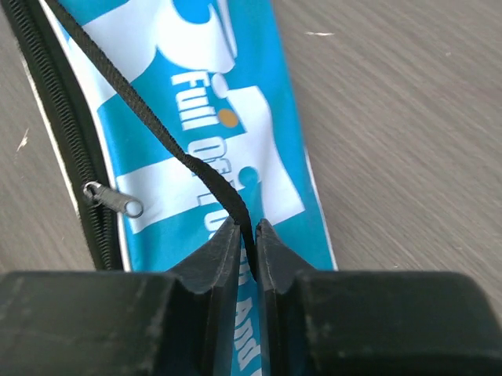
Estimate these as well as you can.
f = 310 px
Along the approach vector, what's the offset from the TCP to the black strap?
=> 10 millimeters
State the lateral offset of the black strap with respect to the gripper tips.
=> Left: 10 millimeters
